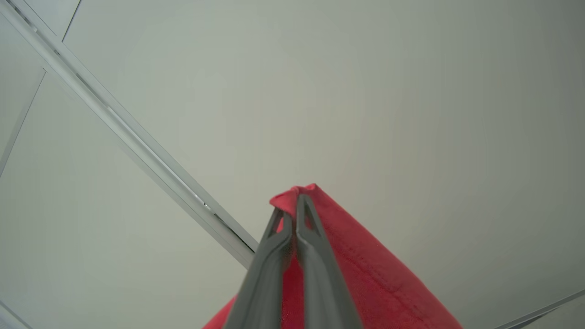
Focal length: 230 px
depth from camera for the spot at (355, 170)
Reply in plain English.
Looks like 17.5 inches.
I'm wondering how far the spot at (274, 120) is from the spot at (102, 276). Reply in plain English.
Roughly 28.8 inches.
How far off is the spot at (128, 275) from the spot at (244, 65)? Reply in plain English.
Close to 26.8 inches.
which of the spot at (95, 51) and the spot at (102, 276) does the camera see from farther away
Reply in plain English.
I think the spot at (102, 276).
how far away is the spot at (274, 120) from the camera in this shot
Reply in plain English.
Around 17.4 inches.
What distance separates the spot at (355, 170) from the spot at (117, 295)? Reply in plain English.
Looks like 32.1 inches.
